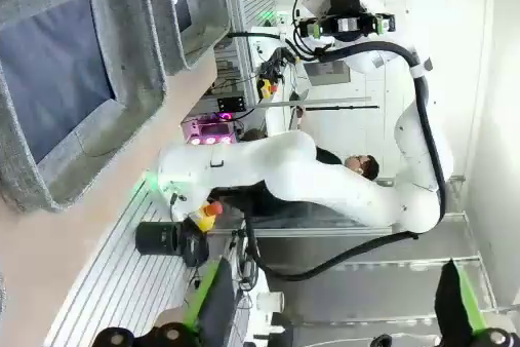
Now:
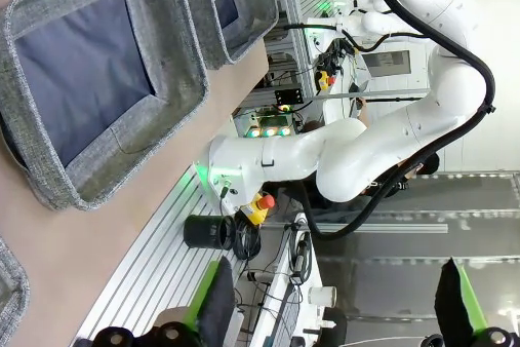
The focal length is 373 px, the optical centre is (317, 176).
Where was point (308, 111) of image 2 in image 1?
[249, 119]
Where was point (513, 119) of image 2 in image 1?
[451, 124]
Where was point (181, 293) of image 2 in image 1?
[135, 300]
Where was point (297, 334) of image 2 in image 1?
[249, 339]
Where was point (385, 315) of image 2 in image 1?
[330, 320]
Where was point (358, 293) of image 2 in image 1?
[301, 299]
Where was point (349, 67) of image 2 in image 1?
[290, 75]
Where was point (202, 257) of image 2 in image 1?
[154, 264]
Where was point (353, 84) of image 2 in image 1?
[293, 93]
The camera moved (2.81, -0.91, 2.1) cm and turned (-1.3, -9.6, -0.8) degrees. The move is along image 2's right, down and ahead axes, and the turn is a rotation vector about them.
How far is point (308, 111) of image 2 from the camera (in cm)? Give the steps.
In image 1: (249, 119)
Lens distortion: small
Corrected for the turn = (249, 119) rotated by (1.3, 9.6, 0.8) degrees = (313, 111)
Parallax in x = 313 - 308 = 5 px, too small to triangulate
Depth by eye ≈ 209.4 cm
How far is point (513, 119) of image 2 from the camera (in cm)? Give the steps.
In image 1: (451, 124)
Lens distortion: too large to triangulate
Depth by eye ≈ 330.4 cm
